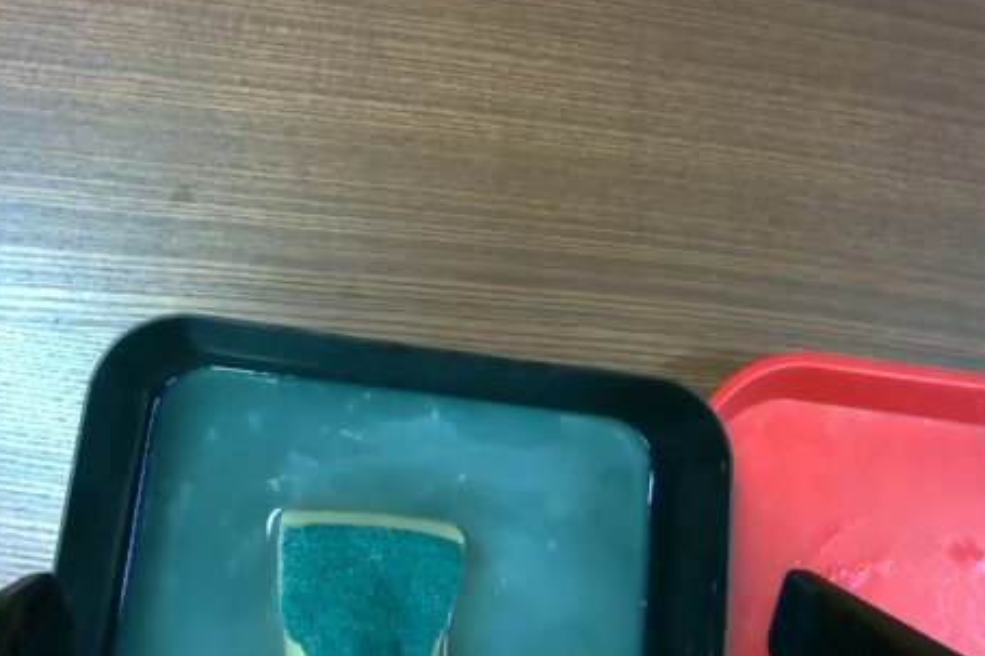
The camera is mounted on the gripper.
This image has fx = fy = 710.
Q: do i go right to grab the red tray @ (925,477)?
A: yes
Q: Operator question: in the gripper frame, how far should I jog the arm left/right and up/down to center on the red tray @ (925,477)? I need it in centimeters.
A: 18.4 cm to the right / 7.7 cm down
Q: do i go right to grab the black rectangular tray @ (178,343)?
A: no
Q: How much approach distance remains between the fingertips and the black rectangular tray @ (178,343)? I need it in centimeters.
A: 12.6 cm
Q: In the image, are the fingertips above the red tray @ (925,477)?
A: no
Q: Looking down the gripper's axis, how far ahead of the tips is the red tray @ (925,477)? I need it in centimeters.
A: 14.0 cm
